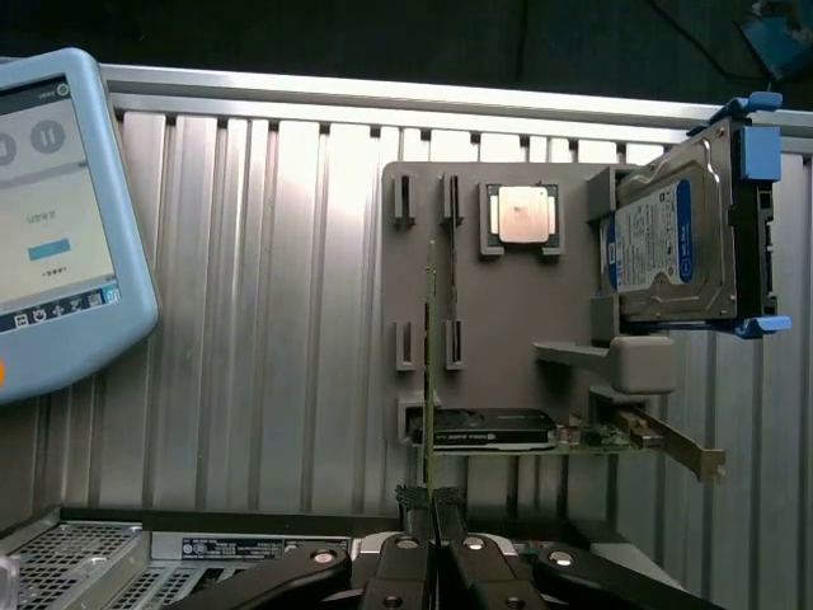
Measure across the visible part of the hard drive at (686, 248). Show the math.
Physical span ≈ 10.1 cm
Opposite edges: (683, 143), (689, 322)
Span in the image = √((689 - 683)² + (322 - 143)²) = 179 px
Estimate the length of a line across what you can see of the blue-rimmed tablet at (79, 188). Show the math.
Physical span ≈ 22.6 cm
Opposite edges: (79, 51), (79, 378)
Span in the image = 378 - 51 = 327 px
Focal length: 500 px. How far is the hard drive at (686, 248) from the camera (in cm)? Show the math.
Distance from the camera = focal length × physical span / span in the image = 500 × 10.1 / 179 = 28.2 cm
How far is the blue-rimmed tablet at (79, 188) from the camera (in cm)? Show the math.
Distance from the camera = focal length × physical span / span in the image = 500 × 22.6 / 327 = 34.6 cm
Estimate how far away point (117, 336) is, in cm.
33.5
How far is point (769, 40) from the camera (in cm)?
136.9
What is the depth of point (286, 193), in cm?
38.9
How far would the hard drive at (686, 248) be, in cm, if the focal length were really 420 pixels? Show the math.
Distance from the camera = focal length × physical span / span in the image = 420 × 10.1 / 179 = 23.7 cm
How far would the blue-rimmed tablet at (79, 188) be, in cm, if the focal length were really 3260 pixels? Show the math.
Distance from the camera = focal length × physical span / span in the image = 3260 × 22.6 / 327 = 225.3 cm
